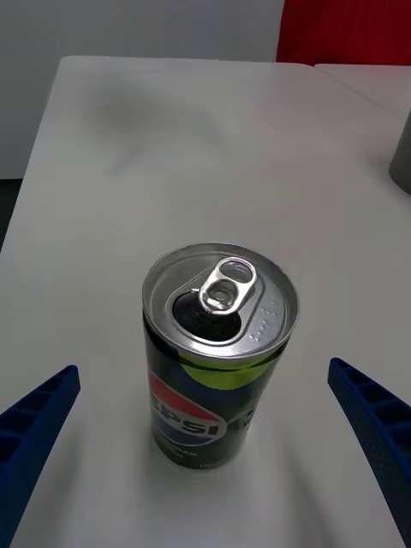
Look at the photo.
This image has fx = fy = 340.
Along the camera's viewing axis, the can is 0.099 meters out.
The can is roughly 0.045 meters across.
